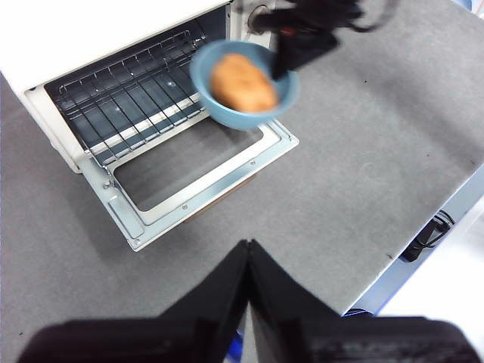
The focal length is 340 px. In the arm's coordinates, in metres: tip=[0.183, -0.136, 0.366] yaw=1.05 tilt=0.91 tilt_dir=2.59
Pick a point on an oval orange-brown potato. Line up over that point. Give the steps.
Oval orange-brown potato: at (240, 86)
Where the gripper would land: (237, 356)
Offset right in the picture ≈ -0.002 m
Offset up in the picture ≈ 0.291 m
Picture right, in the arm's axes = (cos(yaw), sin(yaw)) = (cos(1.05), sin(1.05)) = (0.498, 0.867)
Picture up, in the arm's axes = (-sin(yaw), cos(yaw)) = (-0.867, 0.498)
Move = offset right × picture right + offset up × picture up = -0.002 × (0.498, 0.867) + 0.291 × (-0.867, 0.498) = (-0.253, 0.143) m
New position = tip + move = (0.183, -0.136) + (-0.253, 0.143) = (-0.070, 0.007) m
Length of the move = √((-0.253)² + 0.143²) = 0.291 m
Already lined up (within 0.02 m)? 0.291 ≥ 0.02, so no
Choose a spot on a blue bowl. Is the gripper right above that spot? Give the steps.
Blue bowl: at (210, 53)
Where the gripper would land: (237, 356)
Offset right in the picture ≈ -0.042 m
Offset up in the picture ≈ 0.344 m
Picture right, in the arm's axes = (cos(yaw), sin(yaw)) = (cos(1.05), sin(1.05)) = (0.498, 0.867)
Picture up, in the arm's axes = (-sin(yaw), cos(yaw)) = (-0.867, 0.498)
Move = offset right × picture right + offset up × picture up = -0.042 × (0.498, 0.867) + 0.344 × (-0.867, 0.498) = (-0.319, 0.135) m
New position = tip + move = (0.183, -0.136) + (-0.319, 0.135) = (-0.136, -0.001) m
Length of the move = √((-0.319)² + 0.135²) = 0.346 m
Lined up (within 0.02 m)? 0.346 ≥ 0.02, so no
